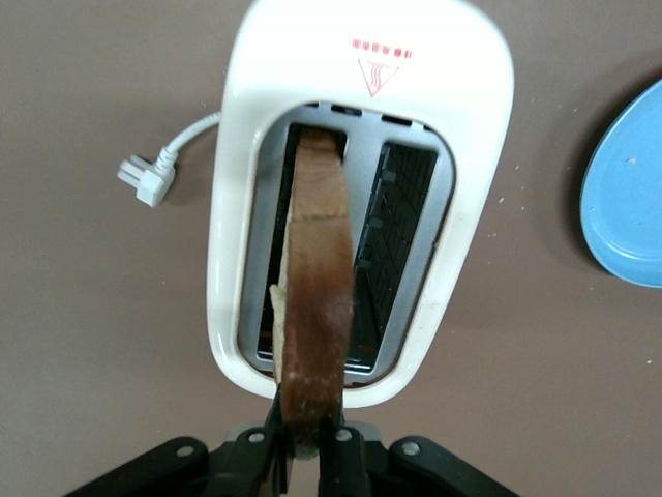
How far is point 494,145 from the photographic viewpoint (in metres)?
0.18

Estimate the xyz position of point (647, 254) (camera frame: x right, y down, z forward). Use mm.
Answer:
(288, 1, 367)

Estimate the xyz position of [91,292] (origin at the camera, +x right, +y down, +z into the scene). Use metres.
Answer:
(-0.235, 0.038, 0.385)

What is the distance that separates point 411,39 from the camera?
15.4cm

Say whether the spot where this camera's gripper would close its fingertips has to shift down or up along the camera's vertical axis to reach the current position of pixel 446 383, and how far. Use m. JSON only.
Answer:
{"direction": "down", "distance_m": 0.082}

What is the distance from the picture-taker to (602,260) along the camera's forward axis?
35.7cm

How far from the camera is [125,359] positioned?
42.1cm

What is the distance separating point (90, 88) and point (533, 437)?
581 millimetres

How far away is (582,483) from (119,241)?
0.62 m

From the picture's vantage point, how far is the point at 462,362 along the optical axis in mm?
431

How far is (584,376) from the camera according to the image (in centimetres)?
44.2

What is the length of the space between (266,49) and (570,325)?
404 mm

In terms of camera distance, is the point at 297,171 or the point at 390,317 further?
the point at 390,317

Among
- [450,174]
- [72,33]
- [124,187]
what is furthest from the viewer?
[124,187]

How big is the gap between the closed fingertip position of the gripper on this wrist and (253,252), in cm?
7.6

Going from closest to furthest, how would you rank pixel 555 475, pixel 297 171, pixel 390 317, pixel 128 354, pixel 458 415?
pixel 297 171, pixel 390 317, pixel 128 354, pixel 458 415, pixel 555 475

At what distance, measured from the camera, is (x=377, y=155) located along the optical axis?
0.18 metres

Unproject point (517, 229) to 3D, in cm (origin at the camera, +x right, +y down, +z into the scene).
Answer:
(16.8, -2.2, 36.6)

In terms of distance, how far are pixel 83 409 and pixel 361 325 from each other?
0.39 m

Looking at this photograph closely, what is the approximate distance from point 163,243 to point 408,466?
32.1 centimetres

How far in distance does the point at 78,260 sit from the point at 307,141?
0.30m

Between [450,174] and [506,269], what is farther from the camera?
[506,269]

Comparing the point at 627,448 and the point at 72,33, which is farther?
the point at 627,448

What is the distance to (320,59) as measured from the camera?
157 millimetres

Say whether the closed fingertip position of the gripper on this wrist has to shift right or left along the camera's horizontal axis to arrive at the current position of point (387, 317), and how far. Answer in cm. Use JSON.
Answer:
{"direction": "right", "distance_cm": 3.9}

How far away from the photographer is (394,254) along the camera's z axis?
0.21 meters

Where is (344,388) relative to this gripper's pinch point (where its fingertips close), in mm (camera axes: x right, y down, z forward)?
(16, 16, 68)
